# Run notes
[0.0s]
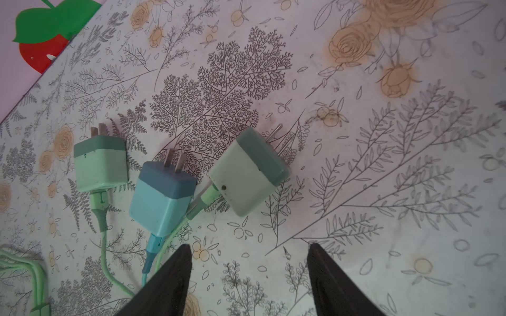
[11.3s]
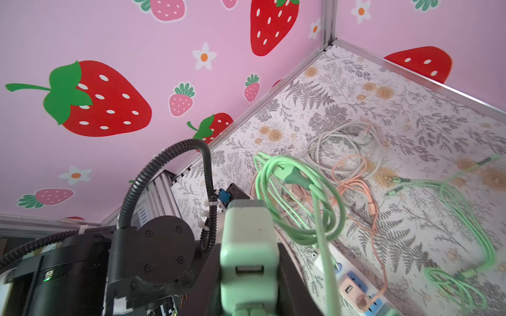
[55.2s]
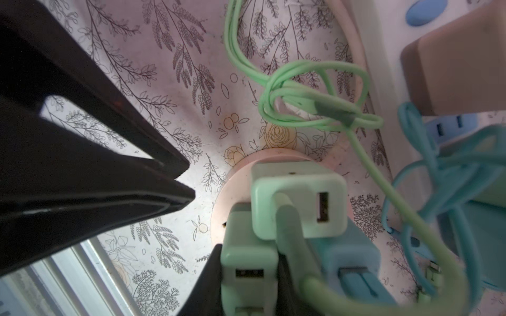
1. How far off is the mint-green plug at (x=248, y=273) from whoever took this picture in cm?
7.8
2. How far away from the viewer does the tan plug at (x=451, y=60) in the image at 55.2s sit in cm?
7.5
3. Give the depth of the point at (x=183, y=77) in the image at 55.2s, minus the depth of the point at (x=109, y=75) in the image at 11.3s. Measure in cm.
-23.4
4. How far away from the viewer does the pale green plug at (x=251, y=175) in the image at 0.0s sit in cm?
11.5
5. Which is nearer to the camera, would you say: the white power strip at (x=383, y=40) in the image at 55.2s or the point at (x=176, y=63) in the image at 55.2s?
white power strip at (x=383, y=40) in the image at 55.2s
